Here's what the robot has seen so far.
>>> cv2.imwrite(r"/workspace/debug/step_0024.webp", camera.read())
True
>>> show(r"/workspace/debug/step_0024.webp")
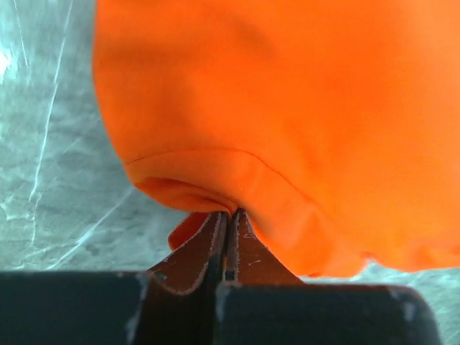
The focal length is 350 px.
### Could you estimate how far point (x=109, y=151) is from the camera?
~0.156 m

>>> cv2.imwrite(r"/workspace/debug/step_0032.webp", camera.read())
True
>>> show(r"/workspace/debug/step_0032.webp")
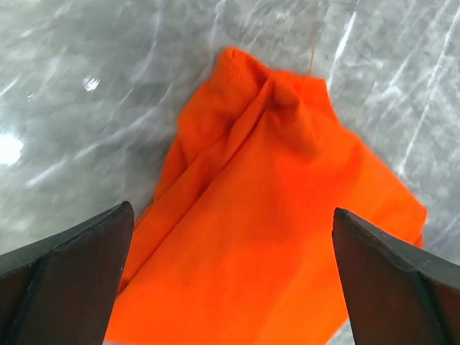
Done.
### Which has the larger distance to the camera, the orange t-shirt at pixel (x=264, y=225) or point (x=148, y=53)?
The orange t-shirt at pixel (x=264, y=225)

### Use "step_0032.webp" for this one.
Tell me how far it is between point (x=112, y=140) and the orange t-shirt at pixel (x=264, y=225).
~0.106 m

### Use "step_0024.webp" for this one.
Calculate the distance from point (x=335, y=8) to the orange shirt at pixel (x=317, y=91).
~0.038 m

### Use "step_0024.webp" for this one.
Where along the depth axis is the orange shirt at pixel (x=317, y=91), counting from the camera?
~0.172 m

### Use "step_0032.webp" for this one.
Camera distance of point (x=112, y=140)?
~0.203 m

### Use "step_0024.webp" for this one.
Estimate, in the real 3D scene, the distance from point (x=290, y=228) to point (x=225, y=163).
~0.059 m

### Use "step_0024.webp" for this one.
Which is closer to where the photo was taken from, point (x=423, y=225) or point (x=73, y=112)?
Point (x=73, y=112)

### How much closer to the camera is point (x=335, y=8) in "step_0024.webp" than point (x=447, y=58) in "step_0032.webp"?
0.119 m

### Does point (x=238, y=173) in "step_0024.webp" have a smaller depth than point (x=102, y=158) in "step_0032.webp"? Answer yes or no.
Yes

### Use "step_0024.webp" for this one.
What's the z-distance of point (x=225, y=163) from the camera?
~0.163 m

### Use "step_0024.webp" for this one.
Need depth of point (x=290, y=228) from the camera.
~0.192 m

